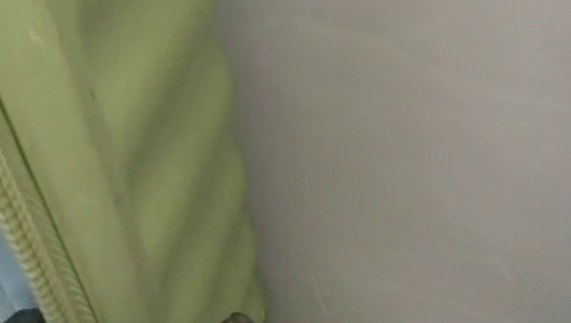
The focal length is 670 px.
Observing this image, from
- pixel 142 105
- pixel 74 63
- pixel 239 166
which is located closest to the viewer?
pixel 74 63

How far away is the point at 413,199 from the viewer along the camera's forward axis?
179 mm

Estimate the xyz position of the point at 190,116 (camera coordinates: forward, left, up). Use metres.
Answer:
(0.144, 0.021, 0.010)

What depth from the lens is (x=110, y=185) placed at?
11.0 centimetres

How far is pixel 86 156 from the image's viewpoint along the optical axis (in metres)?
0.104

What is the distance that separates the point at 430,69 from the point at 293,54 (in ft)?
0.107

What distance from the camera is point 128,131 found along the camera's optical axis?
0.119 metres

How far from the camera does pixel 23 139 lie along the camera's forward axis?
9.4 centimetres

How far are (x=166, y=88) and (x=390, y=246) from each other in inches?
3.32

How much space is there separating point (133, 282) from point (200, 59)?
5.4 centimetres

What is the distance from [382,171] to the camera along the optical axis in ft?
0.583

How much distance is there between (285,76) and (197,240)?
0.052 m

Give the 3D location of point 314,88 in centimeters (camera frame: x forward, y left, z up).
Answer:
(17.4, -0.6, 1.8)

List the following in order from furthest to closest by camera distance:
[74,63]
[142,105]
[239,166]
[239,166]
[142,105]
[74,63]

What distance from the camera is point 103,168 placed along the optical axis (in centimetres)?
10.8

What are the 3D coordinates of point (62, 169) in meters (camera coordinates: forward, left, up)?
(0.100, 0.035, -0.001)

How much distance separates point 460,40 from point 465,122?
19 mm

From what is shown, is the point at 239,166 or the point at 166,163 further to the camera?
the point at 239,166

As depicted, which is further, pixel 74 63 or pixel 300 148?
pixel 300 148

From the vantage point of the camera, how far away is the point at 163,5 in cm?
13.3

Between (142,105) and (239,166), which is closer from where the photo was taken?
(142,105)

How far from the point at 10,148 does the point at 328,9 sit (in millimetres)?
91

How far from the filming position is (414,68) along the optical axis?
0.160 metres
